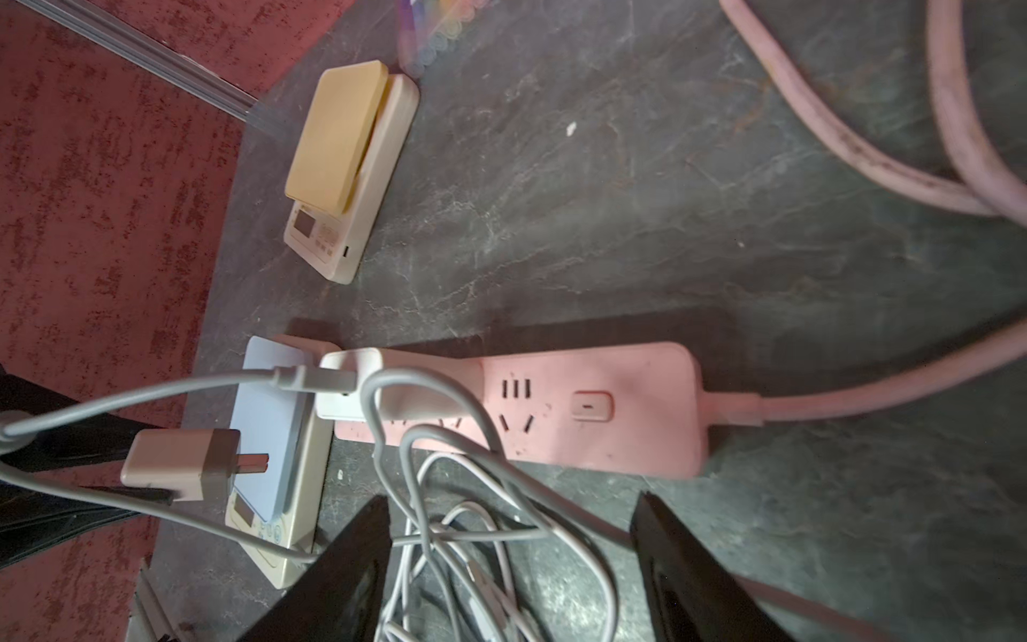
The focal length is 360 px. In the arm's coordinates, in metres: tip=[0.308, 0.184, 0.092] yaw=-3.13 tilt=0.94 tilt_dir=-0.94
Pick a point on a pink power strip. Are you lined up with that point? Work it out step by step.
Pink power strip: at (597, 409)
Spot straight below the gripper: (625, 481)
Error right in the picture ≈ 0.002 m
Error up in the picture ≈ 0.028 m
Picture right, in the arm's axes = (cos(yaw), sin(yaw)) = (cos(-3.13), sin(-3.13)) = (-1.000, -0.012)
Picture up, in the arm's axes = (-sin(yaw), cos(yaw)) = (0.012, -1.000)
Move = error right · picture right + error up · picture up = 0.002 · (-1.000, -0.012) + 0.028 · (0.012, -1.000) = (-0.002, -0.028) m
New position = tip + move = (0.308, 0.184) + (-0.002, -0.028) = (0.306, 0.156) m
Distance to move = √((-0.002)² + (-0.028)²) = 0.028 m
Lined up (within 0.02 m)? 0.028 ≥ 0.02, so no
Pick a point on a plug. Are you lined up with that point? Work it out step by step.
Plug: at (190, 462)
Spot straight below the gripper: (625, 481)
Error right in the picture ≈ -0.190 m
Error up in the picture ≈ 0.001 m
Picture right, in the arm's axes = (cos(yaw), sin(yaw)) = (cos(-3.13), sin(-3.13)) = (-1.000, -0.012)
Picture up, in the arm's axes = (-sin(yaw), cos(yaw)) = (0.012, -1.000)
Move = error right · picture right + error up · picture up = -0.190 · (-1.000, -0.012) + 0.001 · (0.012, -1.000) = (0.190, 0.001) m
New position = tip + move = (0.308, 0.184) + (0.190, 0.001) = (0.498, 0.185) m
Distance to move = √(0.190² + 0.001²) = 0.190 m
Lined up (within 0.02 m)? 0.190 ≥ 0.02, so no
